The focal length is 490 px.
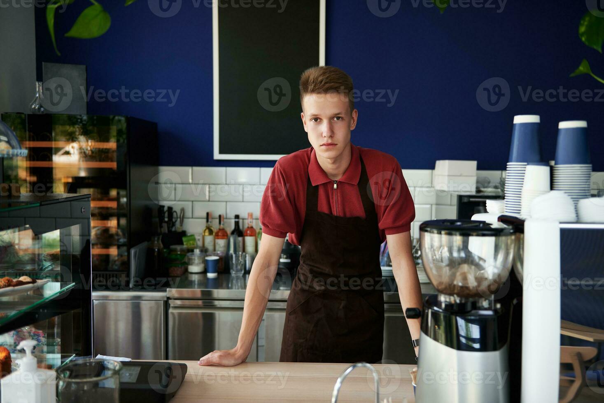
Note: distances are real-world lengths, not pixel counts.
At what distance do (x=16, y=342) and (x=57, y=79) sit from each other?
2371mm

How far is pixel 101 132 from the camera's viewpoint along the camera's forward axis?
2939mm

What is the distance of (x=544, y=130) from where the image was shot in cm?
345

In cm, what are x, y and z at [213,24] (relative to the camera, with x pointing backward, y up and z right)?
(-348, 125, -63)

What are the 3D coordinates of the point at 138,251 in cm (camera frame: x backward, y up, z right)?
(-309, -31, -103)

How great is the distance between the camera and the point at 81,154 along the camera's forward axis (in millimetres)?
2959

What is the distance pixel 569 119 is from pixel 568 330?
2.91 meters

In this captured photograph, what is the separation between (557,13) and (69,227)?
135 inches

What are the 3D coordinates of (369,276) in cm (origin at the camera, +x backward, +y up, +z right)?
(-215, -33, 29)

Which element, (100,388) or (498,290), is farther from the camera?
(498,290)

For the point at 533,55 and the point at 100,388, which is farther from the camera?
the point at 533,55

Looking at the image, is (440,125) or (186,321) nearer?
(186,321)

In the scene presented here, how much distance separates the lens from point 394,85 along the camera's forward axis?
3.49 meters

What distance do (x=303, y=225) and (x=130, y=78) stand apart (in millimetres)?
2116

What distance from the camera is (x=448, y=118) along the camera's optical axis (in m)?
3.49

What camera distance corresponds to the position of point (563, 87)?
344 cm

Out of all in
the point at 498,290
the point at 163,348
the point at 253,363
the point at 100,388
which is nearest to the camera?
the point at 100,388

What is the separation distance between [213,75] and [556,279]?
9.62 ft

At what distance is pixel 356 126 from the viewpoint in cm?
351

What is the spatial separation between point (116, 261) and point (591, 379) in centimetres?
263

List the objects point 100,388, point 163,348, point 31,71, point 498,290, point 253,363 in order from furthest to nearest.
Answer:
point 31,71
point 163,348
point 253,363
point 498,290
point 100,388

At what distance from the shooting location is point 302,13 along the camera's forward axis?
11.3 feet

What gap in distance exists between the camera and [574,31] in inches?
134
